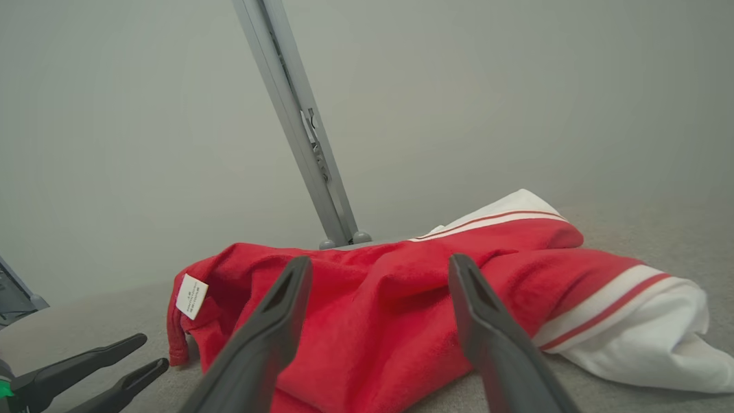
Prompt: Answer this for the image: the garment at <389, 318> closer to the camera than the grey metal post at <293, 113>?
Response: Yes.

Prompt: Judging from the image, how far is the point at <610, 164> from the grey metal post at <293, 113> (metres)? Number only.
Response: 0.553

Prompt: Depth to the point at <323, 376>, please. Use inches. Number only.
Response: 7.3

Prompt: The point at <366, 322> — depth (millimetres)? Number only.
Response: 197

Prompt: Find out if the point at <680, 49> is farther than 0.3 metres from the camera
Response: Yes.

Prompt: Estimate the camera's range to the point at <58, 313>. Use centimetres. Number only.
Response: 47.9

